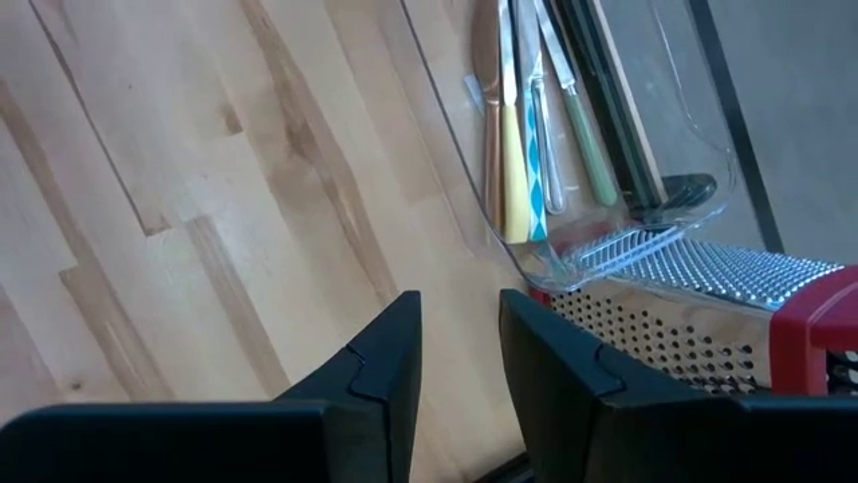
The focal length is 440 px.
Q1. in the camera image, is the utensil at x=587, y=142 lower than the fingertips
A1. No.

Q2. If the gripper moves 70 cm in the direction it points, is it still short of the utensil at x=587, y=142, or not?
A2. No.

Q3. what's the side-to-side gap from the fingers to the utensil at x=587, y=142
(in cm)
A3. The side offset from the fingertips to the utensil at x=587, y=142 works out to 12.4 cm right.

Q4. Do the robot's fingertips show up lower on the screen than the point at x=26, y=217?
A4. Yes.

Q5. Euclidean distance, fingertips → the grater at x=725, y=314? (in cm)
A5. Measured from the fingertips, the grater at x=725, y=314 is 16.2 cm away.

